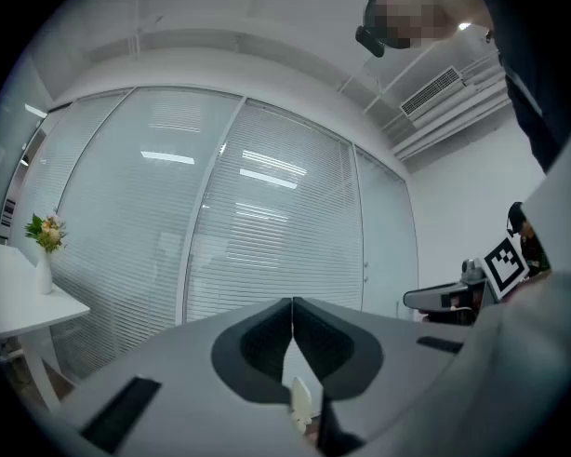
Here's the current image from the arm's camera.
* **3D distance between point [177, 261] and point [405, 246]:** 157cm
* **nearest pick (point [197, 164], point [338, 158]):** point [197, 164]
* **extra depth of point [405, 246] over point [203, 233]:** 48cm
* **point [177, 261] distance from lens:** 46cm
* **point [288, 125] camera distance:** 78cm
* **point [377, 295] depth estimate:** 78cm
